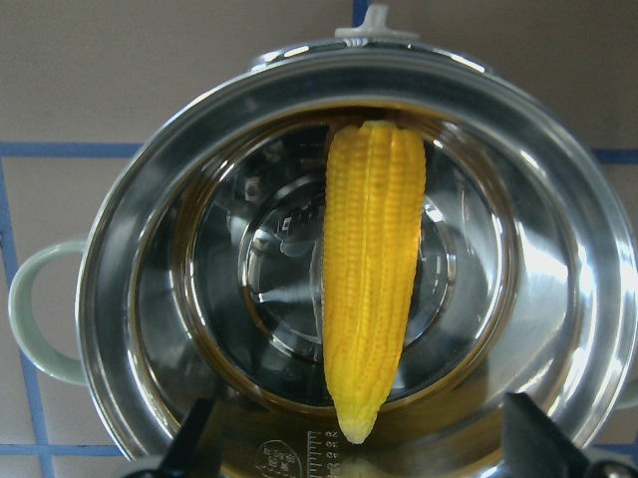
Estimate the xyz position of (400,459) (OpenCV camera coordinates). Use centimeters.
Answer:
(4.3, 12.3, 25.6)

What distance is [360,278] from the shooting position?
230mm

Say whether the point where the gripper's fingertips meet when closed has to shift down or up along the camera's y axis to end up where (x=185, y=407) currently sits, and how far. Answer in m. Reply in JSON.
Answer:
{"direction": "down", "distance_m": 0.026}

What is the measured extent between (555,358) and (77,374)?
0.738 ft

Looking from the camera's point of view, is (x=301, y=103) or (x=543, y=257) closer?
(x=301, y=103)

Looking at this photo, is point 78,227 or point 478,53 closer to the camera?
point 478,53

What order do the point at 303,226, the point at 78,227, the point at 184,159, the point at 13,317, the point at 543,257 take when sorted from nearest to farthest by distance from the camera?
1. the point at 184,159
2. the point at 13,317
3. the point at 543,257
4. the point at 303,226
5. the point at 78,227

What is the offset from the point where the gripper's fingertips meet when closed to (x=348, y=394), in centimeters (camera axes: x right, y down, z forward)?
(0.2, 2.6, 8.8)

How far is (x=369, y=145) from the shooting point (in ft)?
0.71

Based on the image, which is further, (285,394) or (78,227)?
(78,227)

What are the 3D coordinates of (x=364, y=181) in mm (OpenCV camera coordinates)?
(19, -27, 219)

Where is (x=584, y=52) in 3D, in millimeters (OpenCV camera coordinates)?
(167, -119, 293)

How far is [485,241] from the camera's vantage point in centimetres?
26.8

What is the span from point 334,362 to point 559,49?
0.24 meters

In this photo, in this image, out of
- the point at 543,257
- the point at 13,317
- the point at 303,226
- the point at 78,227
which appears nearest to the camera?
the point at 13,317

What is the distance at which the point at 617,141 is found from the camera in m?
0.31

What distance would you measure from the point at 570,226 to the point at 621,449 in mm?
287

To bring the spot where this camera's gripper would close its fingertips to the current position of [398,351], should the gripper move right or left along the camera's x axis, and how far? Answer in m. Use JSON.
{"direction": "right", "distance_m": 0.029}

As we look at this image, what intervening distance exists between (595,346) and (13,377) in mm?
389

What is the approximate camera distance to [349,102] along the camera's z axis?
7.24 inches

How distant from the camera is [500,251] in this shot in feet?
0.86

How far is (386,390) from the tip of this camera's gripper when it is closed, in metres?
0.10

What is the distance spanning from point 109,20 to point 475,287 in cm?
27.9

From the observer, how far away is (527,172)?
196mm

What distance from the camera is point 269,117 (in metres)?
0.18

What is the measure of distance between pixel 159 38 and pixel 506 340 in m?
0.28

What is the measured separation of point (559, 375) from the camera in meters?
0.22
